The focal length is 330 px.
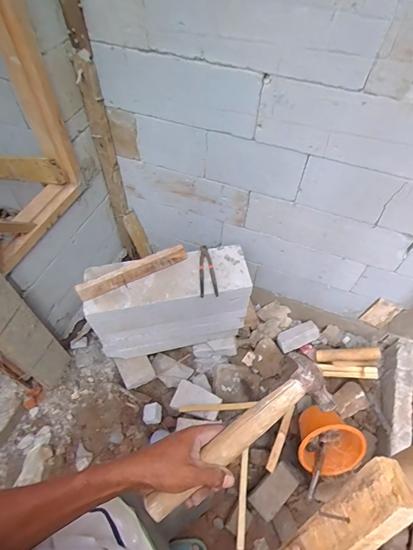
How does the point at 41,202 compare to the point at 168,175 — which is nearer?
the point at 41,202

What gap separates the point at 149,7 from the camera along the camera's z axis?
2.745 ft

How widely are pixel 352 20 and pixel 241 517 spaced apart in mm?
1582

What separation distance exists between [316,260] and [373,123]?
606mm

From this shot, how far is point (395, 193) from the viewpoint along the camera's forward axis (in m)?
1.022

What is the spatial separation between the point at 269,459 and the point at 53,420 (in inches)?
35.06

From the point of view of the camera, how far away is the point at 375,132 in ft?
2.981

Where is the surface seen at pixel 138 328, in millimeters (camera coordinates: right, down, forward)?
(-266, 211, 1305)

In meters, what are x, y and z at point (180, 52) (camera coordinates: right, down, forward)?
(-0.071, -0.608, 0.909)

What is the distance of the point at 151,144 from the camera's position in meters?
1.210

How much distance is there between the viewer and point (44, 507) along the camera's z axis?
0.381 meters

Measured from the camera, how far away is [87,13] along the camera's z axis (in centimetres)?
88.5

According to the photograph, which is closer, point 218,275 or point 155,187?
point 218,275

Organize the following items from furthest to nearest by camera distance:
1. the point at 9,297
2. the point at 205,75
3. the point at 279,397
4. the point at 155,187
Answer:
the point at 155,187 → the point at 9,297 → the point at 205,75 → the point at 279,397

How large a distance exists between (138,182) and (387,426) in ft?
4.682

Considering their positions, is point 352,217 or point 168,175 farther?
point 168,175

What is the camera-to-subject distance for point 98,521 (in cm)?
50.8

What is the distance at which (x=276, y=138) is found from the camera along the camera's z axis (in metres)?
1.028

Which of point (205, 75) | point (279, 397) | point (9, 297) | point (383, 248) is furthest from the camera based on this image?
point (383, 248)

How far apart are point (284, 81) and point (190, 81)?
28.6cm

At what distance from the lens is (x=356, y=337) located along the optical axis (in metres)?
1.648

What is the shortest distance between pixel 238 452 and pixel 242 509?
42.49 inches

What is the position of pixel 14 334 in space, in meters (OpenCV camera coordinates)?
(-0.643, 0.201, 1.120)
